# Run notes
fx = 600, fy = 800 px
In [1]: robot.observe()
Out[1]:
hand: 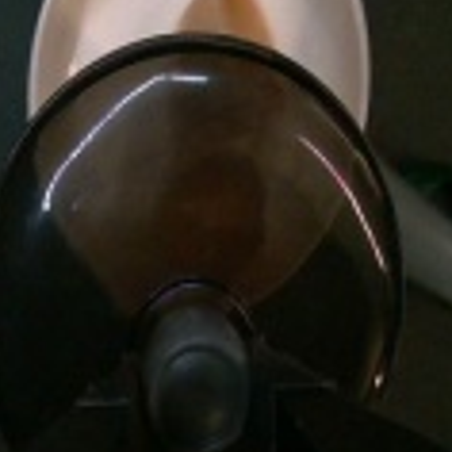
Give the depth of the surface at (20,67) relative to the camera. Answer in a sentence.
The depth at the surface at (20,67) is 223 millimetres.
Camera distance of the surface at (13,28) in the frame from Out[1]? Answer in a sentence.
Seen from the camera, the surface at (13,28) in the frame from Out[1] lies at a depth of 219 millimetres.
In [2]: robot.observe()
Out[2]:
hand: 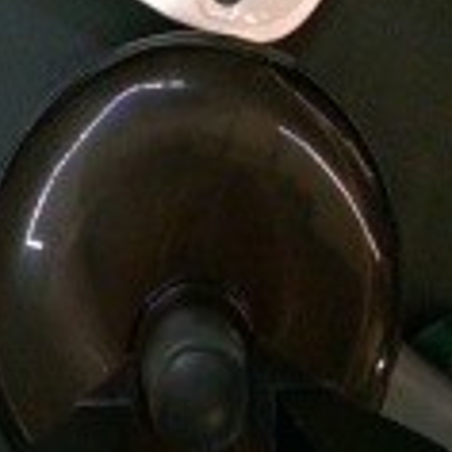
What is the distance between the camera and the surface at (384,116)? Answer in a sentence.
The surface at (384,116) has a depth from the camera of 206 millimetres.
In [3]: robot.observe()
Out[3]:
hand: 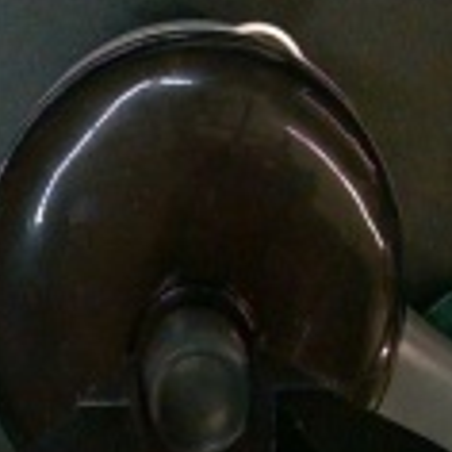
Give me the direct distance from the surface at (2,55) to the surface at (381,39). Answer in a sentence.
The distance from the surface at (2,55) to the surface at (381,39) is 109 millimetres.
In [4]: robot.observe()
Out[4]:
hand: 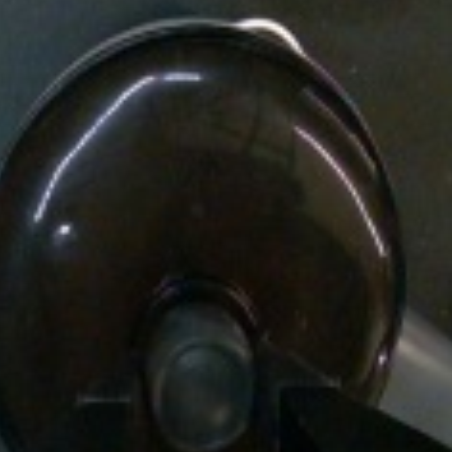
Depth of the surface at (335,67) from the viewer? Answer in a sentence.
Seen from the camera, the surface at (335,67) lies at a depth of 180 millimetres.
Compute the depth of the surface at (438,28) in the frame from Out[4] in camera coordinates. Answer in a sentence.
From where the picture was taken, the surface at (438,28) in the frame from Out[4] is about 182 millimetres away.
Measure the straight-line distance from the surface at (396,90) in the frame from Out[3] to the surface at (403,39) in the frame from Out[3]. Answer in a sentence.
A string stretched from the surface at (396,90) in the frame from Out[3] to the surface at (403,39) in the frame from Out[3] would measure 11 millimetres.
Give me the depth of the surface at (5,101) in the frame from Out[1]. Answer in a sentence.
Looking through the camera, the surface at (5,101) in the frame from Out[1] is about 224 millimetres away.
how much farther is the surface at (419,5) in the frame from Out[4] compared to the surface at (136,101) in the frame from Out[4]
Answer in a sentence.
The front-to-back separation from the surface at (136,101) in the frame from Out[4] back to the surface at (419,5) in the frame from Out[4] is 56 millimetres.
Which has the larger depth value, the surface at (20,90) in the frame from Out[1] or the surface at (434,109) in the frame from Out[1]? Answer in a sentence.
Of the pair the surface at (20,90) in the frame from Out[1] and the surface at (434,109) in the frame from Out[1], the one farther out is the surface at (434,109) in the frame from Out[1].
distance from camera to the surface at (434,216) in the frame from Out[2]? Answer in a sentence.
As far as I can tell, the surface at (434,216) in the frame from Out[2] is 217 millimetres from the camera.
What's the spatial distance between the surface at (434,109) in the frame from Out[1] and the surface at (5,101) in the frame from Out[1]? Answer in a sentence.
The surface at (434,109) in the frame from Out[1] and the surface at (5,101) in the frame from Out[1] sit about 172 millimetres from each other.
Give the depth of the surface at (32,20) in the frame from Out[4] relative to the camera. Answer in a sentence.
The depth of the surface at (32,20) in the frame from Out[4] is 161 millimetres.
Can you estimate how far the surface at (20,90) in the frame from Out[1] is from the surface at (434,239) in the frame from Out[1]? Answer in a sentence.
The 3D distance between the surface at (434,239) in the frame from Out[1] and the surface at (20,90) in the frame from Out[1] comes to 163 millimetres.
